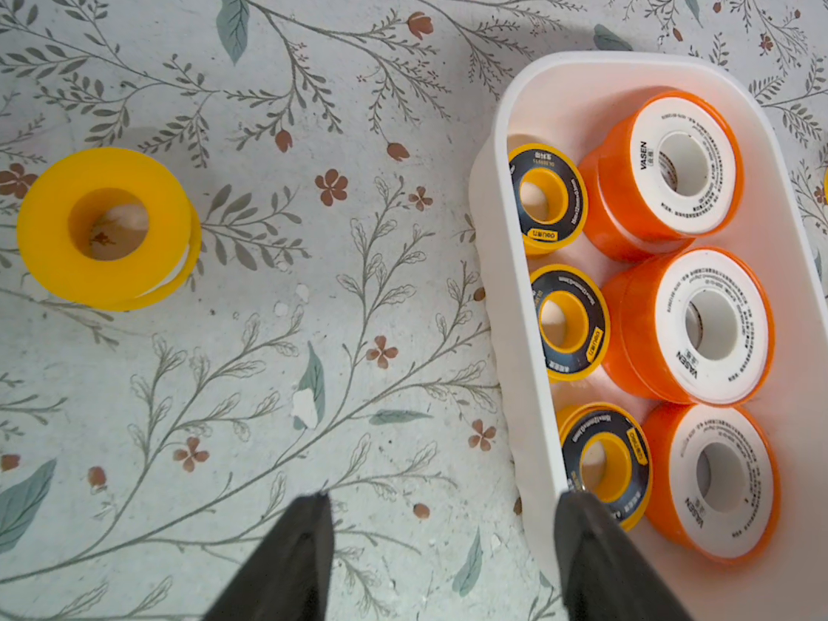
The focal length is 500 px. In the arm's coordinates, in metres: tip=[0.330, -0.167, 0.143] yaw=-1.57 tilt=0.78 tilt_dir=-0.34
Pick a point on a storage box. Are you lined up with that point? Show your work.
Storage box: at (811, 415)
Spot straight below the gripper: (359, 438)
Error right in the image ≈ 0.222 m
Error up in the image ≈ 0.006 m
Image right, in the arm's axes = (cos(yaw), sin(yaw)) = (cos(-1.57), sin(-1.57)) = (0.001, -1.000)
Image up, in the arm's axes = (-sin(yaw), cos(yaw)) = (1.000, 0.001)
Move = error right × image right + error up × image up = 0.222 × (0.001, -1.000) + 0.006 × (1.000, 0.001) = (0.006, -0.222) m
Target = tip + move = (0.330, -0.167) + (0.006, -0.222) = (0.336, -0.389) m
Length of the move = √(0.006² + (-0.222)²) = 0.222 m
Lined up (within 0.02 m)? 0.222 ≥ 0.02, so no
